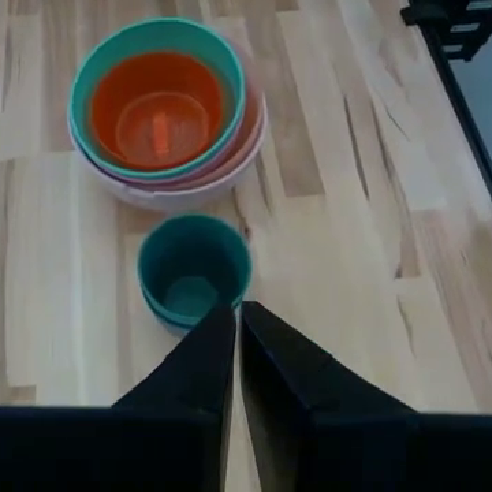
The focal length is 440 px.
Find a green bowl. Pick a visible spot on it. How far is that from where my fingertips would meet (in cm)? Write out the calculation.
Where the fingertips would meet: pixel (232, 328), depth: about 11.0 cm
Green bowl: pixel (179, 34), depth: about 39.5 cm
Forward = object depth - fingertip depth = 39.5 - 11.0 = 28.5 cm
Right of the fingertips: about -2.0 cm
Down from the fingertips: about -21.3 cm
Total distance = sqrt(forward^2 + right^2 + down^2) = sqrt(28.5^2 + (-2.0)^2 + (-21.3)^2) = 35.6 cm
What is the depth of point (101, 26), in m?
0.567
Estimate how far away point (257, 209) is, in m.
0.471
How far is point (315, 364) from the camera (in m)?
0.071
